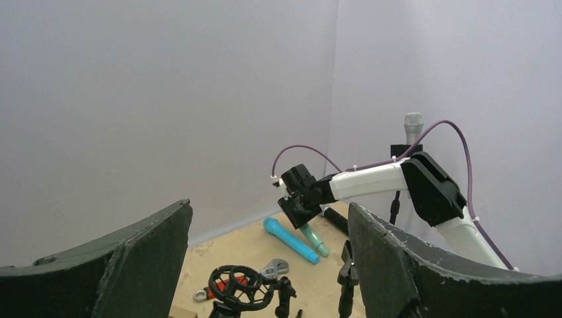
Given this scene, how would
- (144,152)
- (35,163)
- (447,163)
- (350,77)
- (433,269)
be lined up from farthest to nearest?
(350,77) > (447,163) > (144,152) > (35,163) > (433,269)

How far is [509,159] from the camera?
72.6 cm

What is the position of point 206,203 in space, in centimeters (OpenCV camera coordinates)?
(-24.5, 13.1, 88.5)

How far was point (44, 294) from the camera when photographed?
54 millimetres

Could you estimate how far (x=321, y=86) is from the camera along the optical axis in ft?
3.500

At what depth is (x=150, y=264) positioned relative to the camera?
98 mm

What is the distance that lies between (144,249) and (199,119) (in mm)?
741

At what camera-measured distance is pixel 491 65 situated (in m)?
0.720

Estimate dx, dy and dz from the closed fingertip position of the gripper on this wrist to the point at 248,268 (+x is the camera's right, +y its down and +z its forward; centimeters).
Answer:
(-5.1, 14.7, 30.6)

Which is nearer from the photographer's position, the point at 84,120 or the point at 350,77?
the point at 84,120

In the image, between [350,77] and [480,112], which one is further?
[350,77]

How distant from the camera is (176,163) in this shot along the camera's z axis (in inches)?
30.98

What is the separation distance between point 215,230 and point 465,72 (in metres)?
0.873

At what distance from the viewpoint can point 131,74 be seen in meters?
0.655

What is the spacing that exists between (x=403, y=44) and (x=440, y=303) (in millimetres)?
967

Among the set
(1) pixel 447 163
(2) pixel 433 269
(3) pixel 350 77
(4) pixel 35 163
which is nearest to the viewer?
(2) pixel 433 269

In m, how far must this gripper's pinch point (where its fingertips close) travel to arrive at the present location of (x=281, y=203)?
0.646

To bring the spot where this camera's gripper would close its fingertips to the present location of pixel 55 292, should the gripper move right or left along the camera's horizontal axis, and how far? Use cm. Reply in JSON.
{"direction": "left", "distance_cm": 3.9}

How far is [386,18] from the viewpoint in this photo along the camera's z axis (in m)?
0.903

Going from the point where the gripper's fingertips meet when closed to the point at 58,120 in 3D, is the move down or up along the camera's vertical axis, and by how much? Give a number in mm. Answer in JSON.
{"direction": "up", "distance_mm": 111}

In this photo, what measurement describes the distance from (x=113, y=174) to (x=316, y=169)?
2.426ft

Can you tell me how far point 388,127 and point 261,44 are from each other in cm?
50.0

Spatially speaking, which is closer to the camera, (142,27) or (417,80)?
(142,27)

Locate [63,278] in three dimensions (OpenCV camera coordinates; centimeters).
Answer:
(-4.7, 2.5, 5.9)

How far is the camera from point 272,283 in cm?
46.5

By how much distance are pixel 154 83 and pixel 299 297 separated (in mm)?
629

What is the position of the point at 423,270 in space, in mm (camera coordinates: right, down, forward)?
(35, 28, 71)
